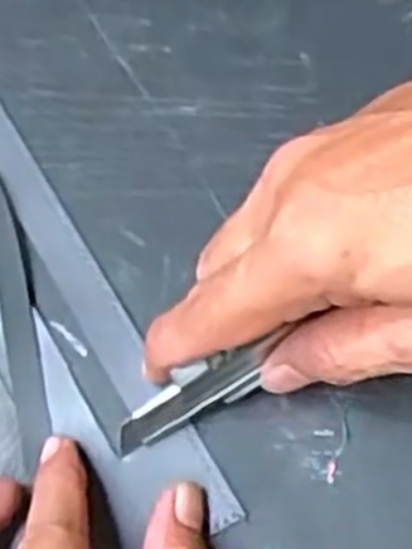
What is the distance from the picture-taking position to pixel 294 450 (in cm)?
32.1

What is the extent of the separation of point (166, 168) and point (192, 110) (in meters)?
0.025

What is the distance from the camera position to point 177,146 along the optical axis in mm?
364

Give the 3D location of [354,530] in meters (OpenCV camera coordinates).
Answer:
(0.048, 0.083, 0.310)

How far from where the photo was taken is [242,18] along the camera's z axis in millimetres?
383

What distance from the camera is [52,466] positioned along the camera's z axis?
30.1 cm

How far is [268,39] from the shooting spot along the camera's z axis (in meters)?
0.380

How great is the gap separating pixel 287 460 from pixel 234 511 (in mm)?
25

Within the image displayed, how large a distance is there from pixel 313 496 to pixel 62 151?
0.153 metres

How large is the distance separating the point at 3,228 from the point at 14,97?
0.170 ft

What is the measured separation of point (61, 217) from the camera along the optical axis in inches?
14.03

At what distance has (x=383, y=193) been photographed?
0.249 metres

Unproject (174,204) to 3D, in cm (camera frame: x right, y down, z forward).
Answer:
(-1.1, -2.4, 35.6)

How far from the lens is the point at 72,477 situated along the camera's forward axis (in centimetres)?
29.7

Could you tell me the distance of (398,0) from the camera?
1.259 feet

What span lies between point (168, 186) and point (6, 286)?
6.6cm

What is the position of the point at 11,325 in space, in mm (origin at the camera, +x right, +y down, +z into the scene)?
(-65, 18, 339)

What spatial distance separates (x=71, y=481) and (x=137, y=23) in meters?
0.181
